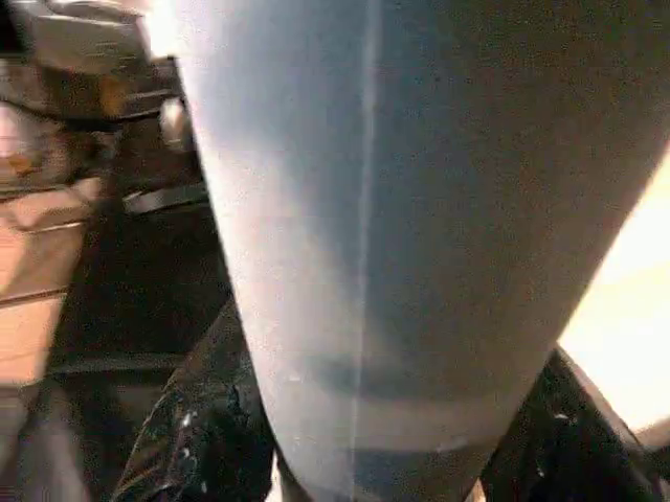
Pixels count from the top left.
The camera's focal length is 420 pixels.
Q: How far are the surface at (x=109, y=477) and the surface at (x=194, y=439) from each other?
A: 4.9 inches
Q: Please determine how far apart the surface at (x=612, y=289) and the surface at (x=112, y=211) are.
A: 12.1 inches
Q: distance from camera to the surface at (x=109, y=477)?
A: 6.1 inches
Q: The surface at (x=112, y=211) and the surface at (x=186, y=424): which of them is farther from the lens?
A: the surface at (x=112, y=211)
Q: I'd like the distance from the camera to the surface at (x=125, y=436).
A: 6.6 inches
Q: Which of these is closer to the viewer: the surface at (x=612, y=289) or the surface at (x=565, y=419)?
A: the surface at (x=565, y=419)
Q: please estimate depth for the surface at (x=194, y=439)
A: 2.6 inches
